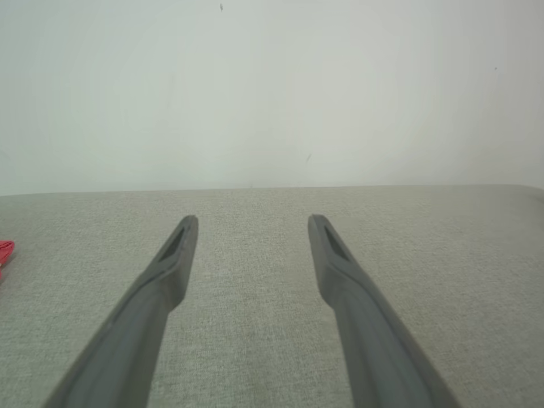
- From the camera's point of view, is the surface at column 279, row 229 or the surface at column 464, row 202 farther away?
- the surface at column 464, row 202
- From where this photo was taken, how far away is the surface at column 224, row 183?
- 22.2 inches
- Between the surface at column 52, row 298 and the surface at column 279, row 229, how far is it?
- 8.3 inches
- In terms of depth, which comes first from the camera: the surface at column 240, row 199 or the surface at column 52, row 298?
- the surface at column 52, row 298
